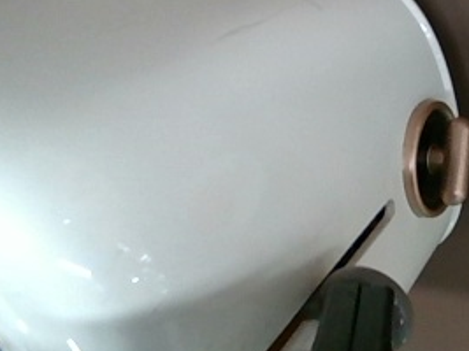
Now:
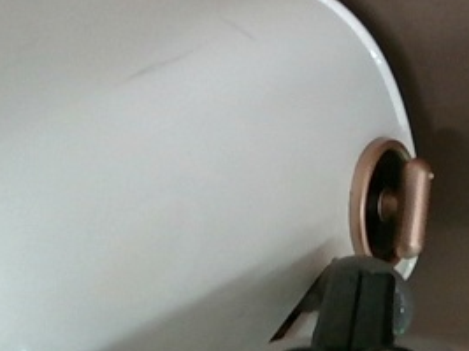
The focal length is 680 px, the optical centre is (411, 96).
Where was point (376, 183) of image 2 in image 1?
[425, 138]
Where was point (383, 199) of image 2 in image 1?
[431, 153]
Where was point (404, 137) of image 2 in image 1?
[449, 99]
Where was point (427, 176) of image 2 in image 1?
out of view
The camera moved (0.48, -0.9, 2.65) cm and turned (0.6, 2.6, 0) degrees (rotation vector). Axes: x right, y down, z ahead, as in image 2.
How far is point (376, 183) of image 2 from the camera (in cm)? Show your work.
Same point in image 1: (425, 138)
Lens distortion: small
With the camera's turn undone = (425, 138) rotated by (-0.6, -2.6, 0) degrees = (394, 145)
Parallax in y = 145 - 183 = -38 px
Pixels from centre = 145 - 96 = 49 px
Depth = (focal length × move down - pixels from centre × move ahead) / parallax = (680 × (-0.9) - 49 × 2.65) / (-38) = (-612 - 129.85) / (-38) = -741.85 / (-38) = 19.5 cm
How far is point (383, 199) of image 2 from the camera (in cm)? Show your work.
Same point in image 1: (431, 153)
Lens distortion: small
With the camera's turn undone = (431, 153) rotated by (-0.6, -2.6, 0) degrees = (400, 160)
Parallax in y = 160 - 199 = -39 px
Pixels from centre = 160 - 96 = 64 px
Depth = (focal length × move down - pixels from centre × move ahead) / parallax = (680 × (-0.9) - 64 × 2.65) / (-39) = (-612 - 169.6) / (-39) = -781.6 / (-39) = 20.0 cm
